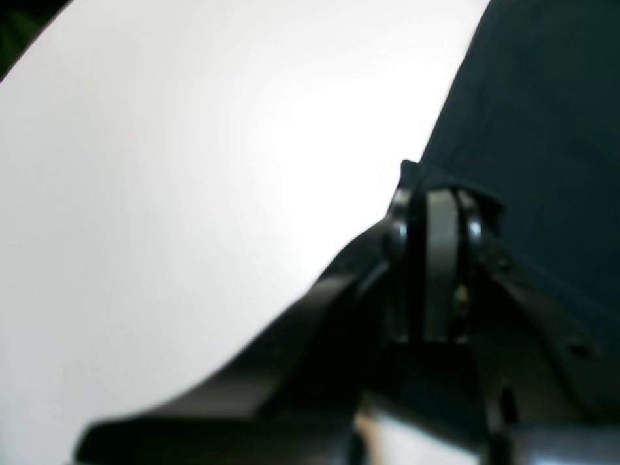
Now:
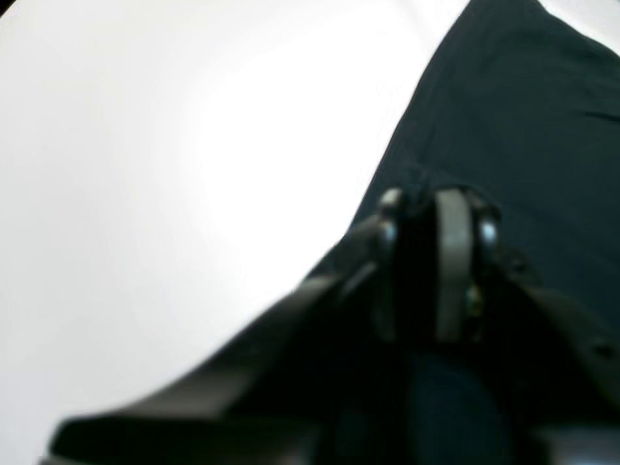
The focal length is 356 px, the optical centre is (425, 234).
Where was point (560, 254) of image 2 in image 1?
[608, 173]
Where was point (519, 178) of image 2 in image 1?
[569, 108]
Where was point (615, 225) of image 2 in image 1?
out of view
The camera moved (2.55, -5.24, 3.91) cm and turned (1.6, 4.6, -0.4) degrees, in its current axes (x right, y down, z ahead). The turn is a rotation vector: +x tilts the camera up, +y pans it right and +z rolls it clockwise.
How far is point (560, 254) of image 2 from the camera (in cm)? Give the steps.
Same point in image 1: (608, 173)
Lens distortion: small
Without the rotation = (608, 173) rotated by (-1.6, -4.6, 0.4) degrees = (573, 186)
Disparity in y = 186 - 254 = -68 px
Pixels from centre = 186 - 234 = -48 px
Depth = (focal length · move down - pixels from centre · move ahead) / disparity = (356 · (-5.24) - (-48) · 3.91) / (-68) = (-1865.44 - (-187.68)) / (-68) = -1677.76 / (-68) = 24.7 cm
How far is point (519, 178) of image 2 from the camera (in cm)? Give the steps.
Same point in image 1: (569, 108)
Lens distortion: small
Without the rotation = (569, 108) rotated by (-1.6, -4.6, 0.4) degrees = (536, 123)
Disparity in y = 123 - 178 = -55 px
Pixels from centre = 123 - 234 = -111 px
Depth = (focal length · move down - pixels from centre · move ahead) / disparity = (356 · (-5.24) - (-111) · 3.91) / (-55) = (-1865.44 - (-434.01)) / (-55) = -1431.43 / (-55) = 26.0 cm
